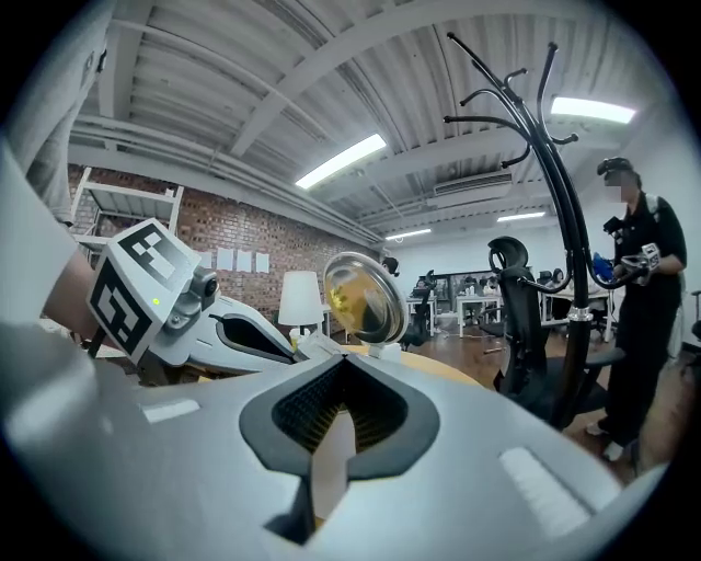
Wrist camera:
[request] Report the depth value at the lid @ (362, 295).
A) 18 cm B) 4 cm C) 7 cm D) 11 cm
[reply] A
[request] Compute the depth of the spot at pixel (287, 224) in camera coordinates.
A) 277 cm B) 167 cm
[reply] A
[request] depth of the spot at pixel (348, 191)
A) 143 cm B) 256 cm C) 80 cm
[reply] B
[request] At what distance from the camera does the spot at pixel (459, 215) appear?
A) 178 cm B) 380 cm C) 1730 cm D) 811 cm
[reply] B
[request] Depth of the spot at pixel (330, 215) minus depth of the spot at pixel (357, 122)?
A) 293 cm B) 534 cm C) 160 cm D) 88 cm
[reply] C
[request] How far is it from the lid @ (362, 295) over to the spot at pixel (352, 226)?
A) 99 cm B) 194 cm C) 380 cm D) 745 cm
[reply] C
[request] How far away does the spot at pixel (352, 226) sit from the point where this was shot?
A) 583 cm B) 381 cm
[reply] B
